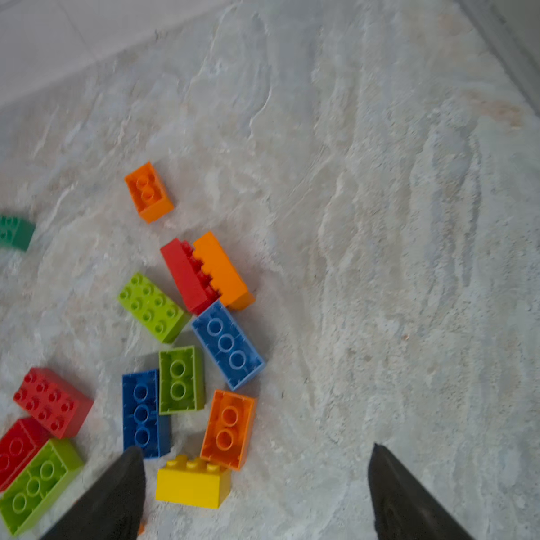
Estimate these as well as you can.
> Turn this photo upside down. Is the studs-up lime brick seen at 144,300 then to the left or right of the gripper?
right
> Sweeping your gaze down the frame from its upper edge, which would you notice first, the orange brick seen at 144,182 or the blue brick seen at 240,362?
the orange brick
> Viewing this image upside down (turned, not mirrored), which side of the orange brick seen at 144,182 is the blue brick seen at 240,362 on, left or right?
left
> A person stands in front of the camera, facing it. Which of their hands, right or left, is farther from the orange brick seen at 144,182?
left
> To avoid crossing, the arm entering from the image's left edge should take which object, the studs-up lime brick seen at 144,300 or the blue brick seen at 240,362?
the studs-up lime brick
